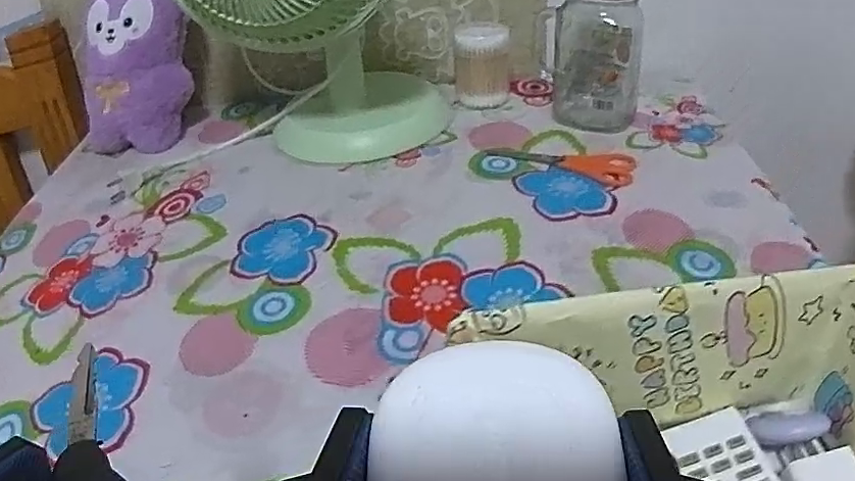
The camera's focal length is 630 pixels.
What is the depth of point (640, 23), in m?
0.517
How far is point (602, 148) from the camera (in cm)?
54.3
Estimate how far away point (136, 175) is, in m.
0.509
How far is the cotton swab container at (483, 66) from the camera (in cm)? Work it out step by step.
True span ≈ 8.5 cm
Opposite edges: (482, 23), (482, 108)
Span in the image = 108 − 23 = 85 px
Depth = focal length × true span ÷ span in the image = 630 × 8.5 ÷ 85 = 63.0 cm
